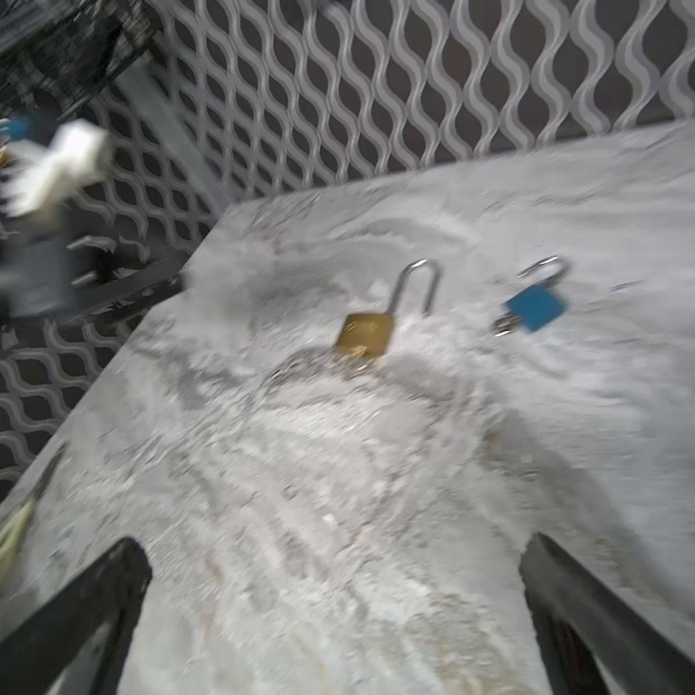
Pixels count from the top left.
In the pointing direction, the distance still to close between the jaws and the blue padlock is 0.250 m.
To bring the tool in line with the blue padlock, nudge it right.
